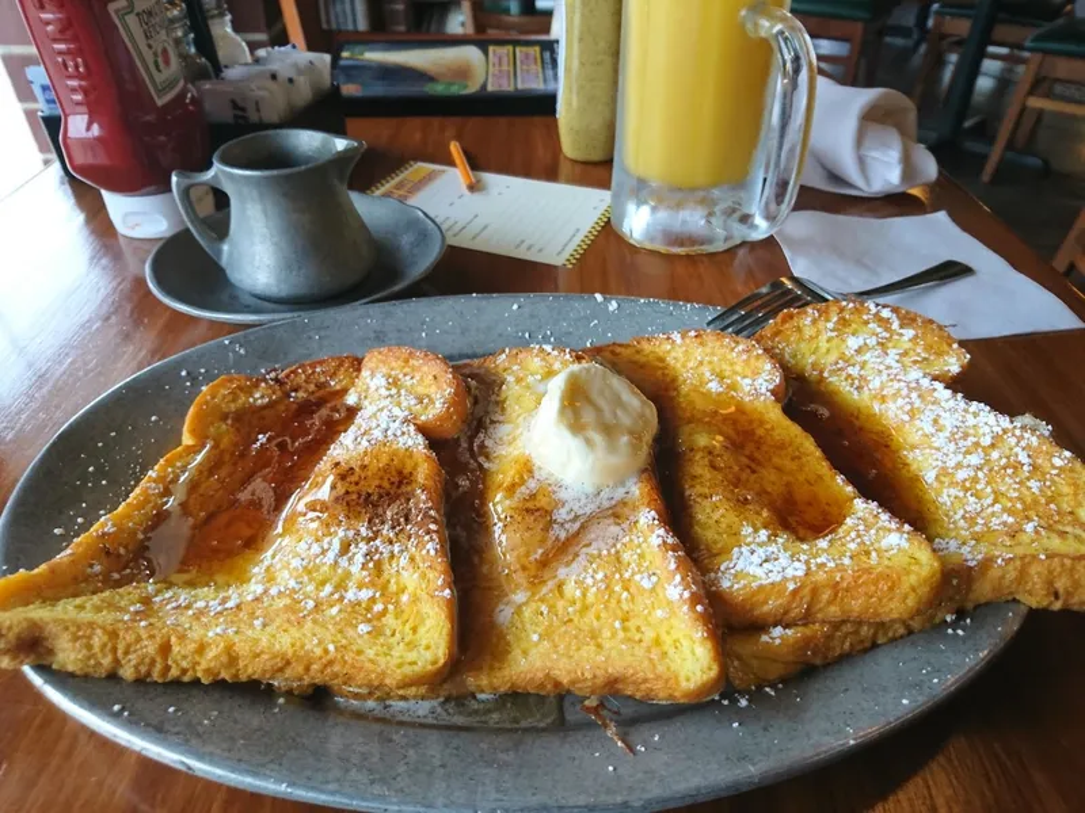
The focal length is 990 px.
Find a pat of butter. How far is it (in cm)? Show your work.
Location: (592, 428)
Endpoints: (525, 438), (658, 420)
Size in pixels = √((658 − 525)² + (438 − 420)²) = 134 px
Real size ≈ 4.8 cm
Depth = focal length × real size / size in pixels = 990 × 4.8 / 134 = 35.5 cm
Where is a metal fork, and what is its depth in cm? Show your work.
Location: (814, 293)
Endpoints: (708, 320), (974, 268)
Size in pixels = √((974 − 708)² + (320 − 268)²) = 271 px
Real size ≈ 13.2 cm
Depth = focal length × real size / size in pixels = 990 × 13.2 / 271 = 48.2 cm
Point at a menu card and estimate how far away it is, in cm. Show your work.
Location: (505, 213)
Endpoints: (375, 186), (600, 229)
Size in pixels = √((600 − 375)² + (229 − 186)²) = 229 px
Real size ≈ 13.8 cm
Depth = focal length × real size / size in pixels = 990 × 13.8 / 229 = 59.7 cm
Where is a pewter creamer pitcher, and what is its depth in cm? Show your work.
Location: (285, 214)
Endpoints: (223, 147), (353, 285)
Size in pixels = √((353 − 223)² + (285 − 147)²) = 190 px
Real size ≈ 9.1 cm
Depth = focal length × real size / size in pixels = 990 × 9.1 / 190 = 47.4 cm
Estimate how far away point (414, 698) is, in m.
0.317
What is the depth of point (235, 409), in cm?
38.6
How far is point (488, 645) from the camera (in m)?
0.321
